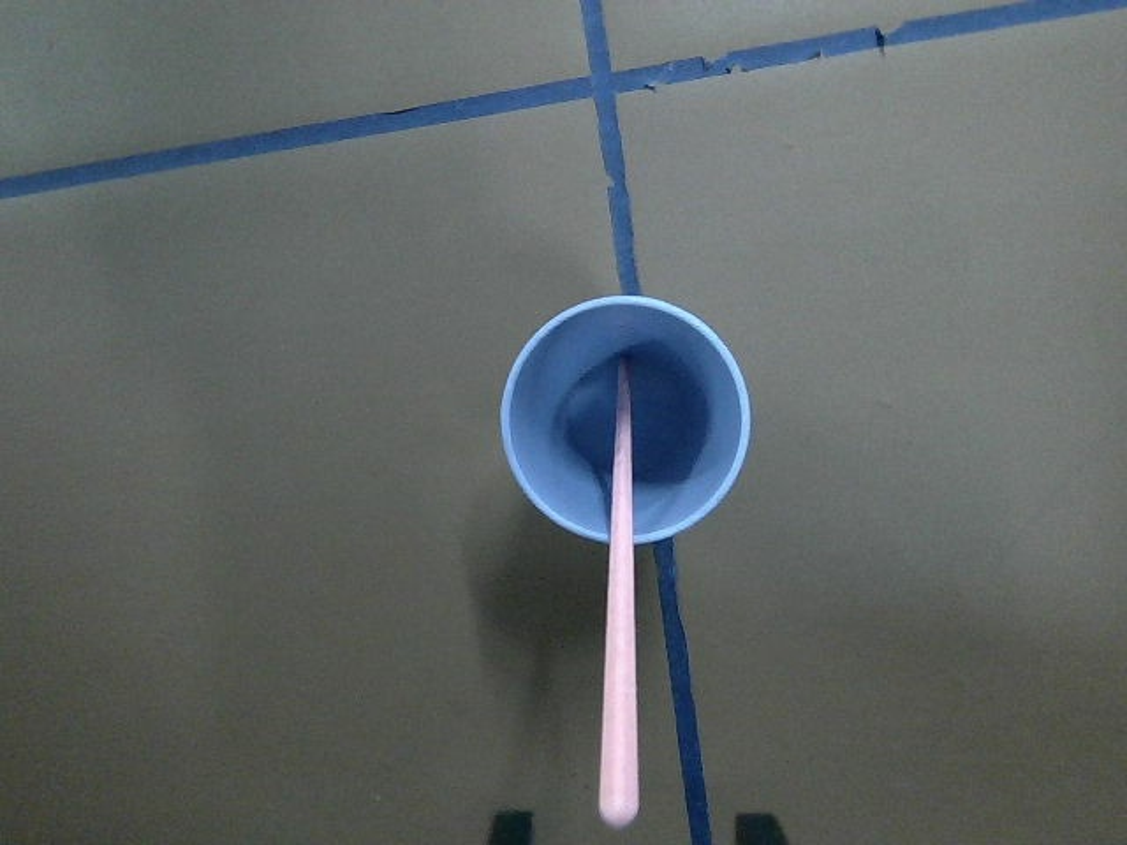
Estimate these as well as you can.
**Question:** Wider than 10 centimeters? I mean the blue cup. (Y/N)
**Answer:** N

